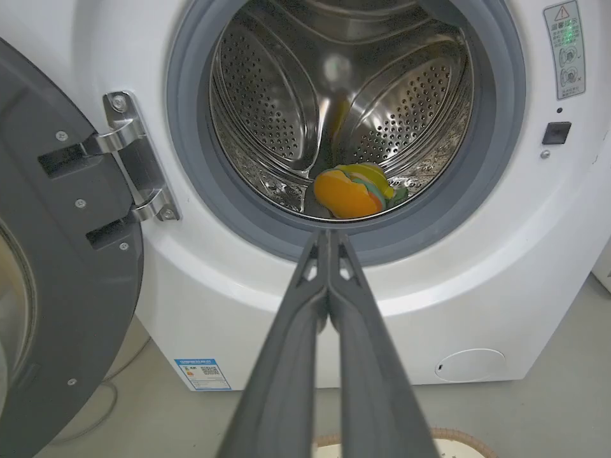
what depth is the surface at (273,250) at
Approx. 39.9 centimetres.

Depth reading at the plush toy seen at (353,191)?
Approx. 58.2 centimetres.

Okay, the surface at (74,328) versus the surface at (173,304): which one's closer to the camera?
The surface at (74,328).

does the surface at (167,392) sit further than 100 centimetres away from the lens
Reply YES or NO.
NO.

Report the depth value at the surface at (226,200).
Approx. 35.9 centimetres.

Between the surface at (214,243) and the surface at (494,144), what's the distance?
Approx. 33.5 centimetres.

Does the surface at (214,243) or the surface at (494,144) sit farther from the camera?
The surface at (214,243).

